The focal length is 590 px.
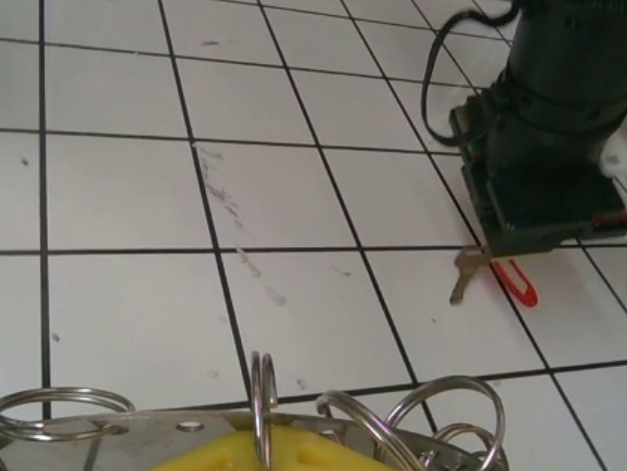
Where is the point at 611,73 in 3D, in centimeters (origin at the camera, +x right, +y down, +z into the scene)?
(12.3, -6.7, 25.8)

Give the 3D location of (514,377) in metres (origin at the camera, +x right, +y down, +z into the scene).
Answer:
(0.122, 0.087, 0.373)

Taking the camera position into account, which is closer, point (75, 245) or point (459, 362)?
point (75, 245)

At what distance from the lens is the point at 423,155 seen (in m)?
0.49

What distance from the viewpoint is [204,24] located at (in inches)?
20.35

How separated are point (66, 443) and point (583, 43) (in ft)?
0.79

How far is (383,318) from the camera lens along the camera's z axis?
36.7cm

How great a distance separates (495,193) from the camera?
315mm

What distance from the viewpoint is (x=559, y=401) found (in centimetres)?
37.1

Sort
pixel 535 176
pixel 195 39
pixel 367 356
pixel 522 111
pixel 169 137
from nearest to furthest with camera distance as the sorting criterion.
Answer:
pixel 522 111 < pixel 535 176 < pixel 367 356 < pixel 169 137 < pixel 195 39

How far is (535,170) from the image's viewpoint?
0.31 m

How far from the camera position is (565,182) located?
1.029 feet

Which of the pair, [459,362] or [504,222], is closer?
[504,222]

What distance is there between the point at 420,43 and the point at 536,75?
1.242ft

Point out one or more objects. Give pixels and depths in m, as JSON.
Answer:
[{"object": "small silvery key", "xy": [462, 277], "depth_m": 0.406}]

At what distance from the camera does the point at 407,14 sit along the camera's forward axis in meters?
0.66

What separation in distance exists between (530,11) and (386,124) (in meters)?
0.25

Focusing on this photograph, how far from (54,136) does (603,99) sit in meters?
0.31
